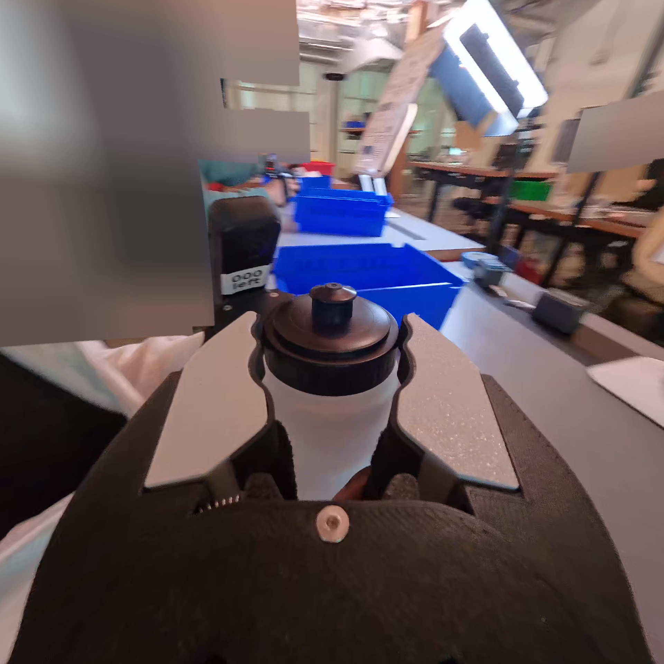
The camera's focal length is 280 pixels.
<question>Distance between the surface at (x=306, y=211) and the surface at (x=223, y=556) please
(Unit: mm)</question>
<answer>889</answer>
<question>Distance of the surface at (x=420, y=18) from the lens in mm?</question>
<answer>4065</answer>
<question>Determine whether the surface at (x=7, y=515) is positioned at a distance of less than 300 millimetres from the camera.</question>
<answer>Yep</answer>
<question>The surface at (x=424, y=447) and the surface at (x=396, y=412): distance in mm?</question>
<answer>12</answer>
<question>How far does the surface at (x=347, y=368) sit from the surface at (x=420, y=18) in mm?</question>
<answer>6187</answer>
